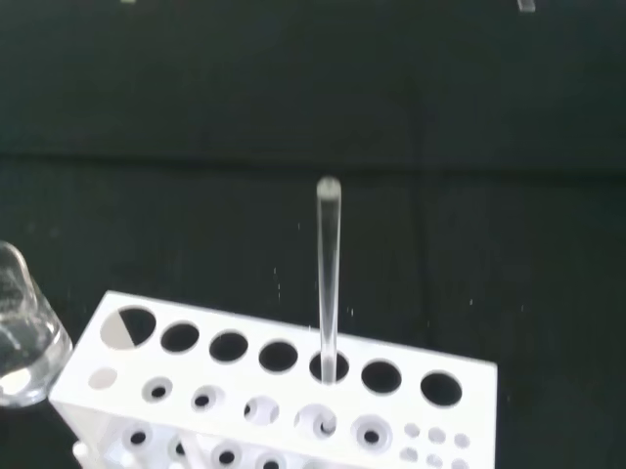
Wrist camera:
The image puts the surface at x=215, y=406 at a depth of 12in.
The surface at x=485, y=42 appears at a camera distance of 27in.
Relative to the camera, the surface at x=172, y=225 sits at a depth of 20in.
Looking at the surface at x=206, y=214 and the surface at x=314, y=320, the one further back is the surface at x=206, y=214.
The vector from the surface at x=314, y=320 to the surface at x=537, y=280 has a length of 7in.
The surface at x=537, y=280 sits 19in from the camera.
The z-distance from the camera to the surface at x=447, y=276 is 19in.
